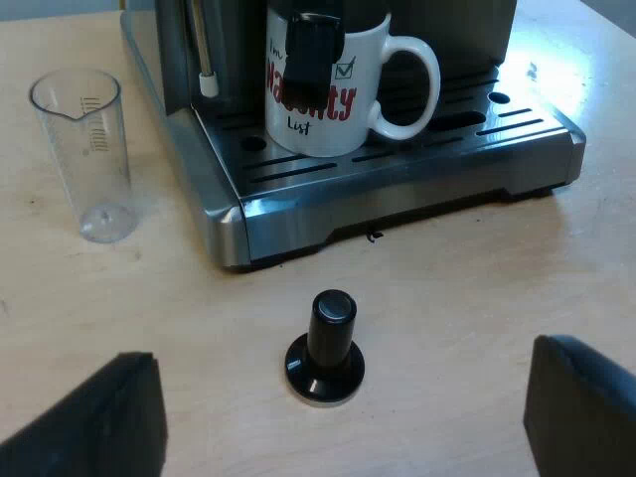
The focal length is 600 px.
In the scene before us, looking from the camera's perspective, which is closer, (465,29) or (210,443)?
(210,443)

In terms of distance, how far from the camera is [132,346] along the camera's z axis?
378 mm

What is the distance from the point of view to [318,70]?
0.257 m

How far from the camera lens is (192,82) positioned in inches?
17.54

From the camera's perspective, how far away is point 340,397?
36.2 centimetres

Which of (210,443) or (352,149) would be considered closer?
(210,443)

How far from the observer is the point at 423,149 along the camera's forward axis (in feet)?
1.491

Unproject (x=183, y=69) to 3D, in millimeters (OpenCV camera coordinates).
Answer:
(-103, -134, 440)

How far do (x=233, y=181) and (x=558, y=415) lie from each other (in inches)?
12.90

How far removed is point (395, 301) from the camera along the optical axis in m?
0.425

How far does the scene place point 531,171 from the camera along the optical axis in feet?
1.591

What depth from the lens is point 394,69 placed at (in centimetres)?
51.4

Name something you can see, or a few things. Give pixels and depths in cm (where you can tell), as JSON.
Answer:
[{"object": "black-knobbed tamper", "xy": [326, 348], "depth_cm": 34.1}, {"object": "espresso machine", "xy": [179, 50], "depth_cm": 42.9}, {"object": "clear measuring glass", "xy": [87, 149]}, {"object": "white mug", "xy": [343, 89], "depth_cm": 39.6}]

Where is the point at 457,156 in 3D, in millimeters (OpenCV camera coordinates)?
(99, -73, 454)

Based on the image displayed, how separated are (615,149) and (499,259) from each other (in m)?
0.214

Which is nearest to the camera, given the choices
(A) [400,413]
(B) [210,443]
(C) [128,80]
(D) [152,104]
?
(B) [210,443]

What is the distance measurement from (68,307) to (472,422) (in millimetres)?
266

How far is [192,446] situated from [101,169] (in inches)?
7.16
